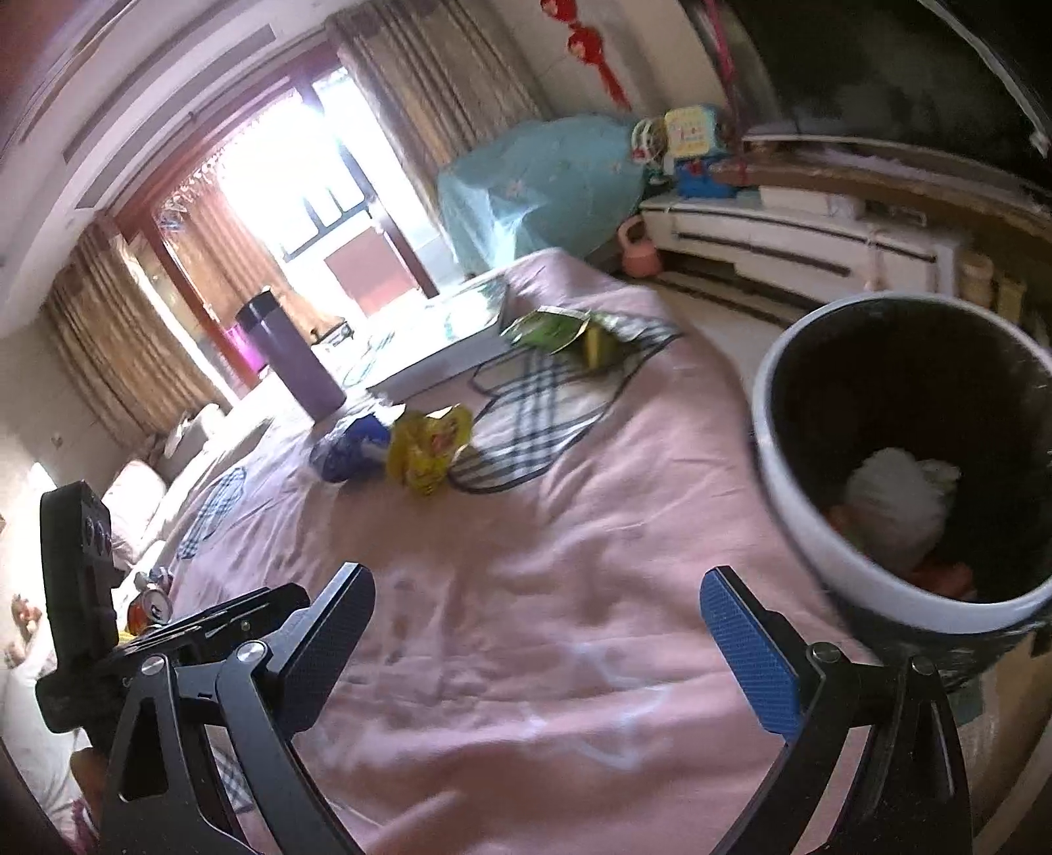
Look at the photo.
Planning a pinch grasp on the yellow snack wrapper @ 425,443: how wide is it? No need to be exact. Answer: 5 centimeters
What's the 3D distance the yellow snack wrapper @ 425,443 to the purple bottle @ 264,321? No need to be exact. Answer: 35 centimeters
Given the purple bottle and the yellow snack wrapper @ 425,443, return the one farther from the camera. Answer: the purple bottle
